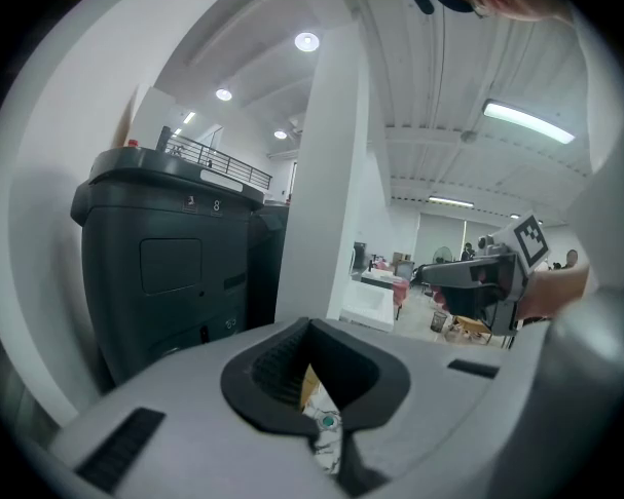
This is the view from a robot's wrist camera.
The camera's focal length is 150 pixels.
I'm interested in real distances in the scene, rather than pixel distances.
Measured point to point, the spot at pixel (177,318) and the spot at pixel (305,266) are 45.4cm apart.
The range from the camera to the spot at pixel (444,289) is 18.5cm.
The picture puts the spot at pixel (177,318) at a depth of 31.0cm.
From the camera's viewpoint, the farther of the spot at pixel (425,201) and the spot at pixel (439,294) is the spot at pixel (425,201).
